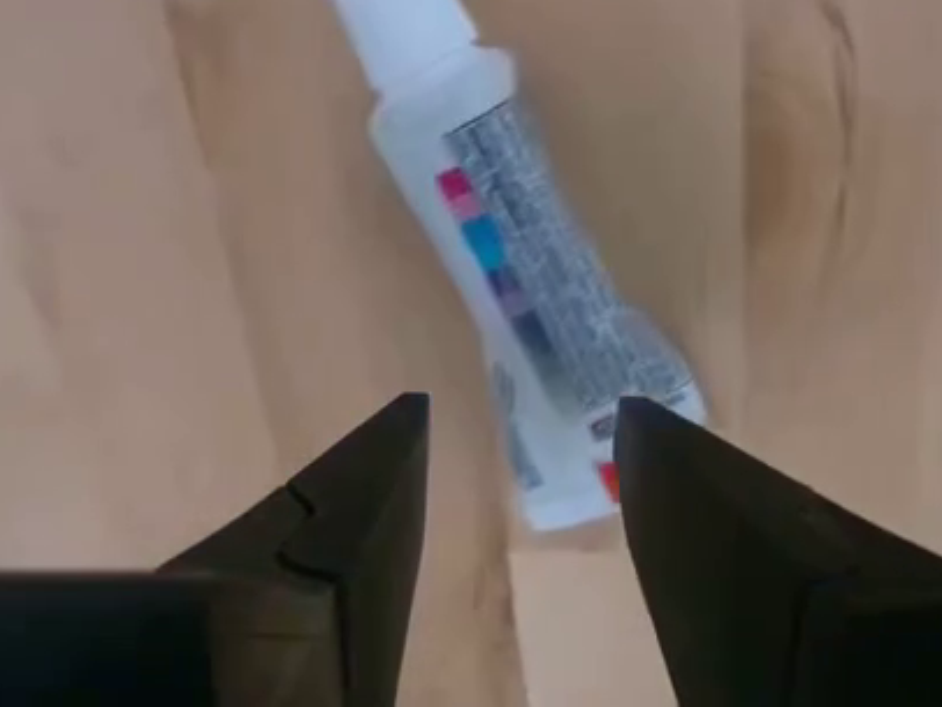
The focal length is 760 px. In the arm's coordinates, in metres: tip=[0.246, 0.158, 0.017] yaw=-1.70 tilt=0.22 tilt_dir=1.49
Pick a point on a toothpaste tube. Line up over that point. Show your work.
Toothpaste tube: at (502, 253)
Going straight down, the gripper lands at: (549, 379)
Offset right in the picture ≈ -0.008 m
Offset up in the picture ≈ 0.021 m
Picture right, in the arm's axes = (cos(yaw), sin(yaw)) = (cos(-1.70), sin(-1.70)) = (-0.129, -0.992)
Picture up, in the arm's axes = (-sin(yaw), cos(yaw)) = (0.992, -0.129)
Move = offset right · picture right + offset up · picture up = -0.008 · (-0.129, -0.992) + 0.021 · (0.992, -0.129) = (0.022, 0.005) m
New position = tip + move = (0.246, 0.158) + (0.022, 0.005) = (0.268, 0.163) m
Distance to move = √(0.022² + 0.005²) = 0.023 m
Lined up already (within 0.02 m)? 0.023 ≥ 0.02, so no
